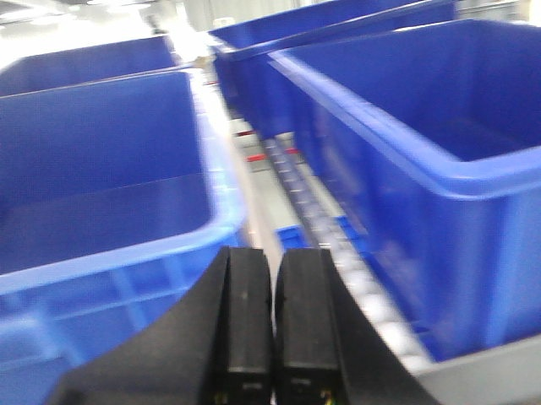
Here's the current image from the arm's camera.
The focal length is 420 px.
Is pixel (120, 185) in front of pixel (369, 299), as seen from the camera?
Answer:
no
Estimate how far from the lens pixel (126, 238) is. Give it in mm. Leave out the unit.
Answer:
512
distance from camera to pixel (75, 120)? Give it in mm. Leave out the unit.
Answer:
568
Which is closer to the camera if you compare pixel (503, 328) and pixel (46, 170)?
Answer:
pixel (503, 328)
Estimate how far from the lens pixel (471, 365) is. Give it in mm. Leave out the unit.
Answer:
296
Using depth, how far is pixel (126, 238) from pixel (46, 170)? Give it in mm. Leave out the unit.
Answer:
178
